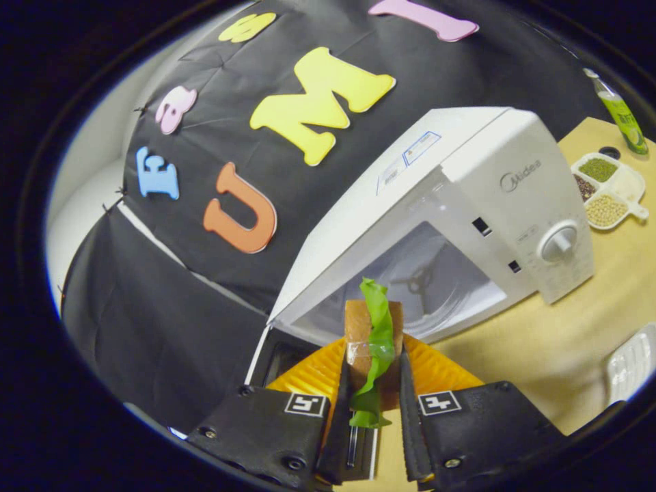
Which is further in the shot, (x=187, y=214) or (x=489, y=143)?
(x=187, y=214)

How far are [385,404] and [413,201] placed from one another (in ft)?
0.505

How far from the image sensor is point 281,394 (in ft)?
0.222

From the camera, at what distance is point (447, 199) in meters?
0.134

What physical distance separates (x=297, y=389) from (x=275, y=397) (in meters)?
0.017

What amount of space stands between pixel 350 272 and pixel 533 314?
0.252 meters

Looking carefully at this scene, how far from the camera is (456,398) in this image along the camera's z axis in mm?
52

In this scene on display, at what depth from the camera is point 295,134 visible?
528mm

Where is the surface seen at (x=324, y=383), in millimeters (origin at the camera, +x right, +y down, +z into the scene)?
(-5, 74, 85)

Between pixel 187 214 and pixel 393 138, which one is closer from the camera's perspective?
pixel 393 138

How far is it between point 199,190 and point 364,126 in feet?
2.062

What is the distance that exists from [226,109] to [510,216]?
756 millimetres

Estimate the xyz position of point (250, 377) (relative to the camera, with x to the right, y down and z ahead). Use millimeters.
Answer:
(-110, 189, 222)

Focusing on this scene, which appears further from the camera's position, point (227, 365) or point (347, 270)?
point (227, 365)

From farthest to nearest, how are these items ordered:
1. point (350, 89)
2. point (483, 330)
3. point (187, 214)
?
1. point (187, 214)
2. point (350, 89)
3. point (483, 330)

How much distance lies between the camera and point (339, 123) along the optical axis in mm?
488

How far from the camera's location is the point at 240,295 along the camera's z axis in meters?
0.987

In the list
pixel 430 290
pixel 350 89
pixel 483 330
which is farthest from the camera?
pixel 350 89

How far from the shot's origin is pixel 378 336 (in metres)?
0.108

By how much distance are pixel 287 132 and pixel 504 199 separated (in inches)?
23.05

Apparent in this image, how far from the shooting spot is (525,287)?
6.91 inches

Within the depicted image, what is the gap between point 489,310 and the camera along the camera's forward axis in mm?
219

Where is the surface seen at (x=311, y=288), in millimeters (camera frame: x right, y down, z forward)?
(-18, 52, 234)
